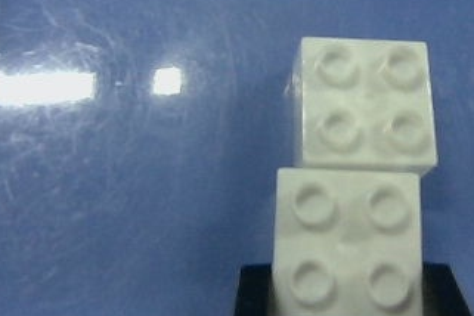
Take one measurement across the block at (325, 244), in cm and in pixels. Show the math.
Actual span ≈ 3.1 cm
Endpoints: (274, 243), (420, 248)
Span in pixels = √((420 − 274)² + (248 − 243)²) = 146 px
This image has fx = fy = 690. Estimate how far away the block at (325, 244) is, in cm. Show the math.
Distance from the camera = focal length × actual span / span in pixels = 690 × 3.1 / 146 = 14.7 cm
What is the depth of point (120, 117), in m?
0.176
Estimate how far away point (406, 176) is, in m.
0.152
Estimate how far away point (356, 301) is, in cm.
14.2
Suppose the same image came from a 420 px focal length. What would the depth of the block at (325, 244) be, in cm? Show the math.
Distance from the camera = focal length × actual span / span in pixels = 420 × 3.1 / 146 = 8.9 cm
